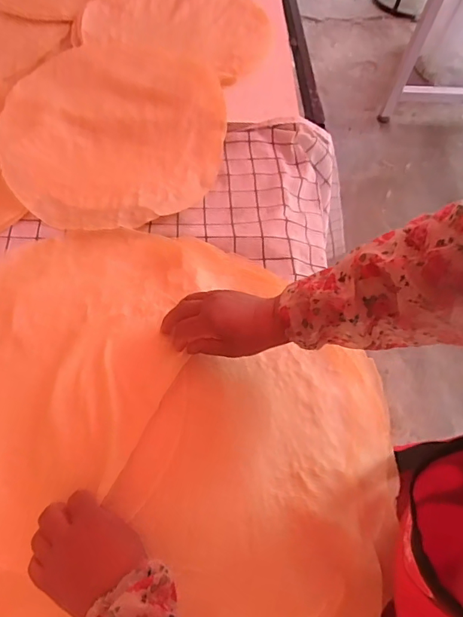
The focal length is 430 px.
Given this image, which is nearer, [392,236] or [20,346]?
[392,236]

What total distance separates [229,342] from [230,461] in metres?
0.133

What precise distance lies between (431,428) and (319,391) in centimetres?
96.0

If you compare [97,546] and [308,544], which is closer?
[97,546]

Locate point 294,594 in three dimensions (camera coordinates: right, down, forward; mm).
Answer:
(63, 294, 427)

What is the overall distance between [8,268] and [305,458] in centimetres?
46.6

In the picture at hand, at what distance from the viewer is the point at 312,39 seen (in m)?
2.283

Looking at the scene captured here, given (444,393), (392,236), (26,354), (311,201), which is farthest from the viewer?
(444,393)

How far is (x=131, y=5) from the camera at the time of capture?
36.95 inches

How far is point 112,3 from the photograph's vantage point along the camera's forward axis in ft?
2.971

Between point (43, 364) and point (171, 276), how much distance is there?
0.202m

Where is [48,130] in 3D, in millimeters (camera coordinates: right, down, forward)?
(-303, -289, 712)

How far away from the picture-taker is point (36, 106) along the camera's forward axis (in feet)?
2.384

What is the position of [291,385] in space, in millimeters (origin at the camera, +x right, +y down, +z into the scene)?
(72, 98, 538)

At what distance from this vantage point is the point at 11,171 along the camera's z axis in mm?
659

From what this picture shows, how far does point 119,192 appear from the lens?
0.683m

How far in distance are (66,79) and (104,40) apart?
0.145m

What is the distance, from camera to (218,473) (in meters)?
0.464

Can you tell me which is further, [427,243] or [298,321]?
[298,321]

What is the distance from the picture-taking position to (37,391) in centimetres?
48.4

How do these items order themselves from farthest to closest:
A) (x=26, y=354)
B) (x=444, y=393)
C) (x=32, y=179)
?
(x=444, y=393)
(x=32, y=179)
(x=26, y=354)

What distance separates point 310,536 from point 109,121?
693mm

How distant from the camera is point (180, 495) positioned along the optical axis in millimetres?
443
